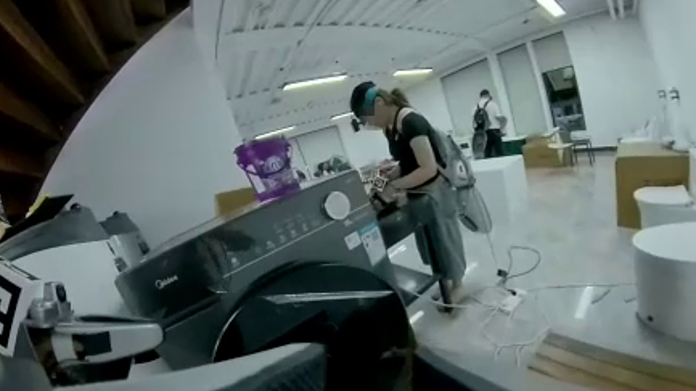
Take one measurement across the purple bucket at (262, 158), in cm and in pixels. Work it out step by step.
True size ≈ 12.5 cm
Edges: (247, 173), (290, 164)
Size in the image = √((290 - 247)² + (173 - 164)²) = 44 px
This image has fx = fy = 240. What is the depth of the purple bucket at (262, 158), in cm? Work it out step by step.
Distance = focal length · true size / size in the image = 240 · 12.5 / 44 = 68.2 cm
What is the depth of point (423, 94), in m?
4.722
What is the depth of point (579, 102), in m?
3.487
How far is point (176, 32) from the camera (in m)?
1.261
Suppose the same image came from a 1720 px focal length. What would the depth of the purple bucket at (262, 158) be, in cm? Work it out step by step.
Distance = focal length · true size / size in the image = 1720 · 12.5 / 44 = 488.6 cm
